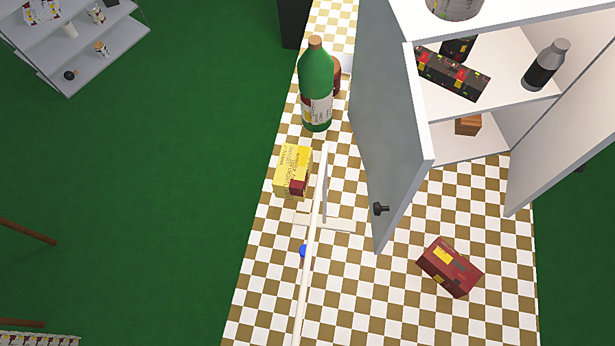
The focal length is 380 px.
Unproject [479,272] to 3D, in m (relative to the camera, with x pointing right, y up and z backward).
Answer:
(0.373, -0.217, -0.822)

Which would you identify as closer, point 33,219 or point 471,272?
point 471,272

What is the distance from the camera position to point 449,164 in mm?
1019

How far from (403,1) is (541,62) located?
347 millimetres

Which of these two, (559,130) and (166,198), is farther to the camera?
(166,198)

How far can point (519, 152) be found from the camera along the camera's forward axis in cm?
96.2

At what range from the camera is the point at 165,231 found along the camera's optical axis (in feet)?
6.165

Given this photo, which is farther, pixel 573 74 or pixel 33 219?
pixel 33 219

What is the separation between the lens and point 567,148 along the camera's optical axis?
71.9cm

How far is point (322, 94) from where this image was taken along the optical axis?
0.927 m

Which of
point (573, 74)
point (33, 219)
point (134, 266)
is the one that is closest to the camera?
point (573, 74)

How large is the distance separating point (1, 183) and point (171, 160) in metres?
0.911

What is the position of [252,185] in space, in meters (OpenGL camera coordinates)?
(-0.284, -0.066, -1.969)

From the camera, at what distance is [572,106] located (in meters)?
0.749

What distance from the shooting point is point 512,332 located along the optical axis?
84.0cm

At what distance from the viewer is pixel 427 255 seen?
843 millimetres

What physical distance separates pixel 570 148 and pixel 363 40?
1.461 feet

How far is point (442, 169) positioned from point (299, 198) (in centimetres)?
39.3

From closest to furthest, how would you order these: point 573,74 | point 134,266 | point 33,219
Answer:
point 573,74 < point 134,266 < point 33,219

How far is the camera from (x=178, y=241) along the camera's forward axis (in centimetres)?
185.4

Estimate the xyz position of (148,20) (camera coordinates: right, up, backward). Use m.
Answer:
(-1.055, 1.009, -2.513)

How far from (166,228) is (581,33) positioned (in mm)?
1774

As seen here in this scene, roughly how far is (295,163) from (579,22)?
647 mm
